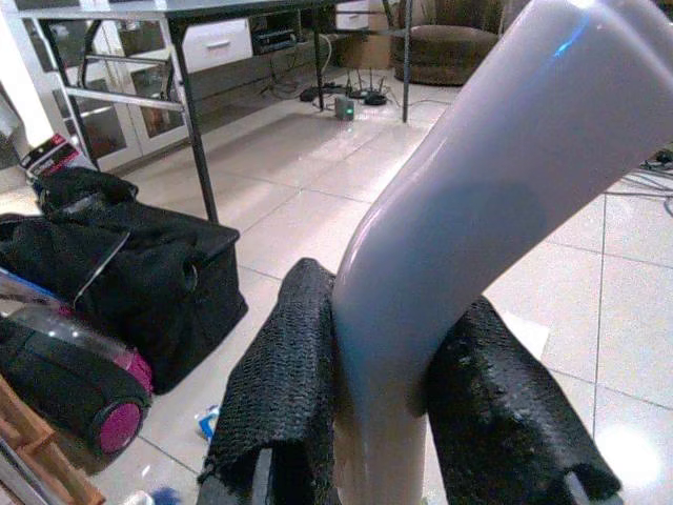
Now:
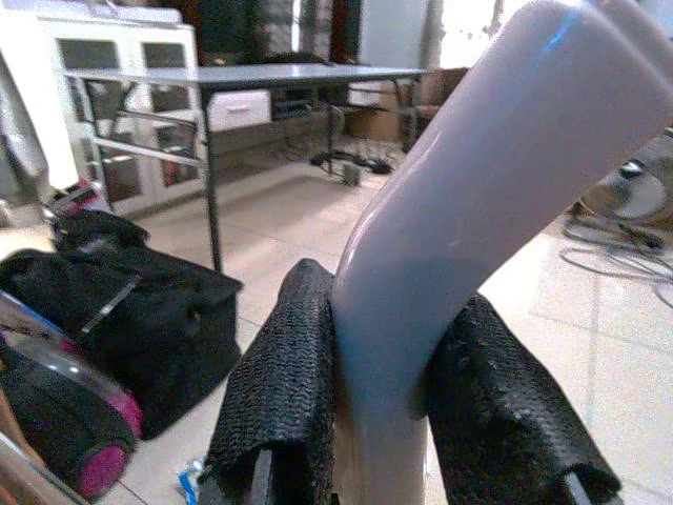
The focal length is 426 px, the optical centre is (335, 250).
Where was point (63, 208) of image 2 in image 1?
[42, 167]
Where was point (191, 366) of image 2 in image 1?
[195, 320]
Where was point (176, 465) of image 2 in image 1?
[193, 413]
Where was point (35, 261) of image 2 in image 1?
[17, 225]
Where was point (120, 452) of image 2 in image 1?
[135, 409]
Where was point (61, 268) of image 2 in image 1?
[46, 231]
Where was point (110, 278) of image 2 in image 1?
[99, 237]
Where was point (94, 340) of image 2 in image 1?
[90, 302]
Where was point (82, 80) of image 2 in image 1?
[40, 22]
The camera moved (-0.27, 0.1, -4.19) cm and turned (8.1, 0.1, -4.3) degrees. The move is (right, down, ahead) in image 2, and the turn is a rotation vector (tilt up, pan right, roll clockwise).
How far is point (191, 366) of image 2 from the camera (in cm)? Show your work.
Same point in image 1: (195, 320)
Lens distortion: small
Corrected for the turn = (195, 320) rotated by (-8.1, -0.1, 4.3) degrees = (182, 372)
Shift in x = 182 - 191 = -9 px, too small to triangulate
Depth ≈ 89.4 cm
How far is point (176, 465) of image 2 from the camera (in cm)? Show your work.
Same point in image 1: (193, 413)
Lens distortion: small
Corrected for the turn = (193, 413) rotated by (-8.1, -0.1, 4.3) degrees = (168, 474)
Shift in y = 474 - 465 = 9 px, too small to triangulate
Depth ≈ 83.4 cm
